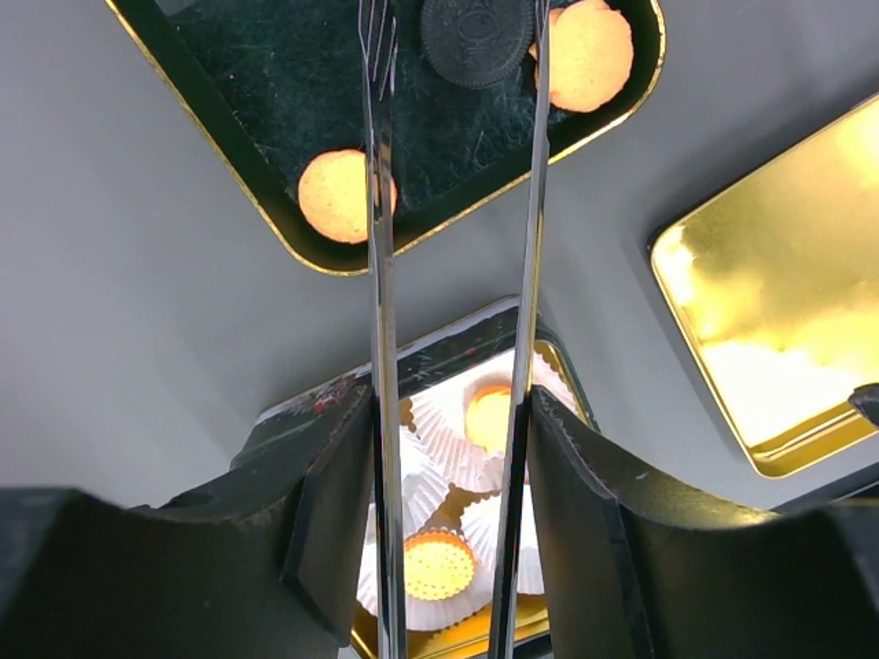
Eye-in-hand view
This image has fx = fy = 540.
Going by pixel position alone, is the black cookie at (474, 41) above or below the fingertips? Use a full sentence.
The black cookie at (474, 41) appears above the fingertips in the shot.

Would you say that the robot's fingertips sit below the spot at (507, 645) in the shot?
No.

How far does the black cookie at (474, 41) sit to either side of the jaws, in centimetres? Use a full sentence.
The lateral offset of the black cookie at (474, 41) from the gripper fingertips is 1 cm right.

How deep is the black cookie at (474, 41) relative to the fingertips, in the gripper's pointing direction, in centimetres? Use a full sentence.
The black cookie at (474, 41) lies ahead of the gripper tips, along the gripper axis, by 15 cm.

